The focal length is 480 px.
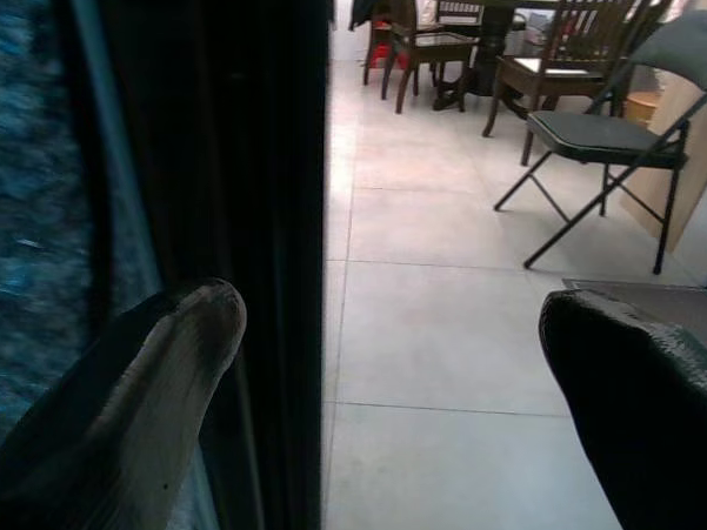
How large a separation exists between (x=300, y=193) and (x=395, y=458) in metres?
0.87

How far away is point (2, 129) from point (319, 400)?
0.648 feet

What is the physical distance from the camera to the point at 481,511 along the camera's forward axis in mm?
864

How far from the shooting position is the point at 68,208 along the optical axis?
0.492ft

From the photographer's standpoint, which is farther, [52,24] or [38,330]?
[38,330]

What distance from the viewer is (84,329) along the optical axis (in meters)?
0.17

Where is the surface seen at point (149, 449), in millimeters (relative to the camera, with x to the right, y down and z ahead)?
(-28, 25, 64)

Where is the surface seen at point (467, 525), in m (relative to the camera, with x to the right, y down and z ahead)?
(0.203, 0.465, 0.844)

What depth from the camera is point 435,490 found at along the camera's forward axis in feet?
2.92

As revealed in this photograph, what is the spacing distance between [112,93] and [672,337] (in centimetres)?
15.5

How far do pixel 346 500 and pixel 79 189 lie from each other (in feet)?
2.81

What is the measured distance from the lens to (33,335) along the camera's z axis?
157mm

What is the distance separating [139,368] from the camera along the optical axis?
0.209 ft

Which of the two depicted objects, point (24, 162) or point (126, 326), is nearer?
point (126, 326)

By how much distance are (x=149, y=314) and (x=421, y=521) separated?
909mm

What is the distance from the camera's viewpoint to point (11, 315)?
0.15 meters

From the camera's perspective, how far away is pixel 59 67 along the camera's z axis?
133 millimetres

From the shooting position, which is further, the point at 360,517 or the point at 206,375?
the point at 360,517

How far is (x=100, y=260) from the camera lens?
162 millimetres

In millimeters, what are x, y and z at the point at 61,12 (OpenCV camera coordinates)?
(-81, -70, 128)

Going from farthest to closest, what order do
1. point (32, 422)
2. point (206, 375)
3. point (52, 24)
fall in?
point (52, 24)
point (206, 375)
point (32, 422)

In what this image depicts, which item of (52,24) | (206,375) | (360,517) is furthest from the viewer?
(360,517)

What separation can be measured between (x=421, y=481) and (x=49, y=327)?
2.864ft
